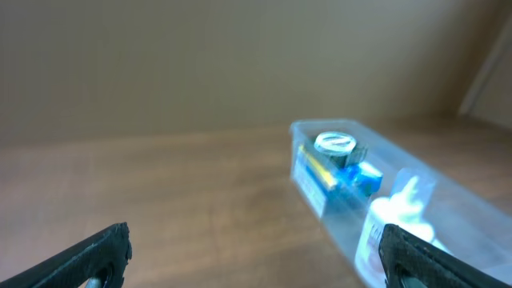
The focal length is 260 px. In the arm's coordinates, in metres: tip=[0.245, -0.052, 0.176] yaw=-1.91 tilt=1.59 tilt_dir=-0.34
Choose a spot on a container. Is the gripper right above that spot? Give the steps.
Container: at (472, 225)
Spot straight below the gripper: below the image
Error right in the image ≈ 0.336 m
Error up in the image ≈ 0.228 m
Image right, in the arm's axes = (cos(yaw), sin(yaw)) = (cos(-1.91), sin(-1.91)) = (-0.333, -0.943)
Image up, in the arm's axes = (-sin(yaw), cos(yaw)) = (0.943, -0.333)
Move = error right * image right + error up * image up = 0.336 * (-0.333, -0.943) + 0.228 * (0.943, -0.333) = (0.103, -0.393) m
Goal = tip + move = (0.245, -0.052) + (0.103, -0.393) = (0.348, -0.445) m
Distance to move = sqrt(0.103^2 + (-0.393)^2) = 0.406 m
Lined up (within 0.02 m)? 0.406 >= 0.02, so no
